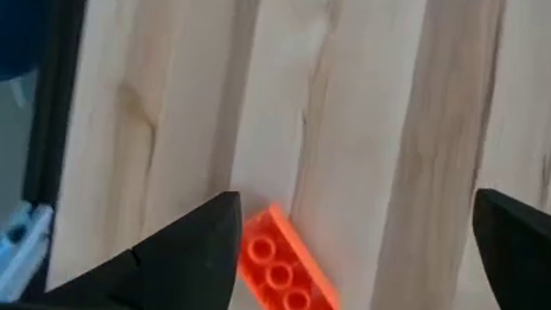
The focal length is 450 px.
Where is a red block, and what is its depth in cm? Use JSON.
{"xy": [281, 274], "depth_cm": 23.0}
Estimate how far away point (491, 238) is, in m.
0.10
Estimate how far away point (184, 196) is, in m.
0.25
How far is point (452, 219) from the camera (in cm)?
25.0
